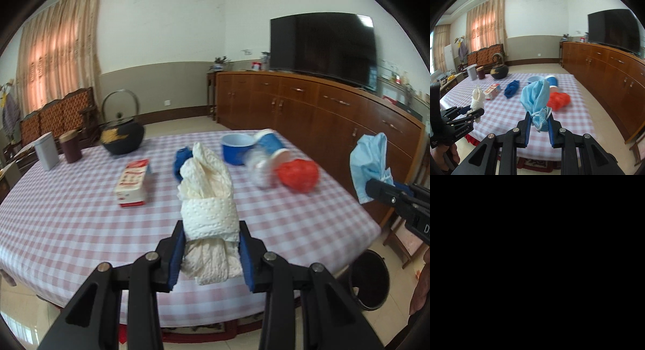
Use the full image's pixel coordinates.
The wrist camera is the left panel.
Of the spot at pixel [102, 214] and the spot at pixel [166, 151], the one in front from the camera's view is the spot at pixel [102, 214].
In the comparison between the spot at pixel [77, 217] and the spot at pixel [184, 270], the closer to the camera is the spot at pixel [184, 270].
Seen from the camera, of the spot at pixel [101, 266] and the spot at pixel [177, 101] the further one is the spot at pixel [177, 101].
